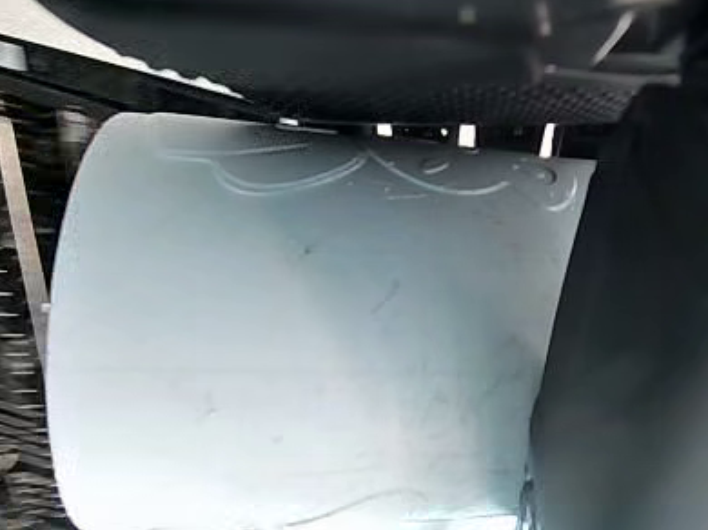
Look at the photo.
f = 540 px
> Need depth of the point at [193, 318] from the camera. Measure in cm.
7.6
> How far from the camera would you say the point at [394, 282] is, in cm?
7.5
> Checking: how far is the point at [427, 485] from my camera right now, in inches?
3.0
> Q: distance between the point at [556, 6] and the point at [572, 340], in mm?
35
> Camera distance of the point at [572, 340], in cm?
5.8
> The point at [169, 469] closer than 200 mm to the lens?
yes
